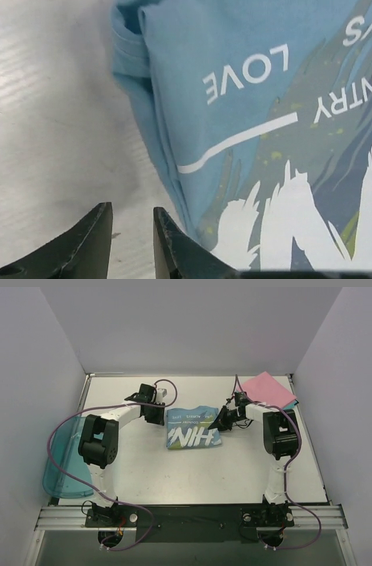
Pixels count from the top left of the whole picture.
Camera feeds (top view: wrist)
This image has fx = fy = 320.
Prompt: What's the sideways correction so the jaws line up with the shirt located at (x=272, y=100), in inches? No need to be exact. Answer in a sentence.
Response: It comes to 3 inches right.

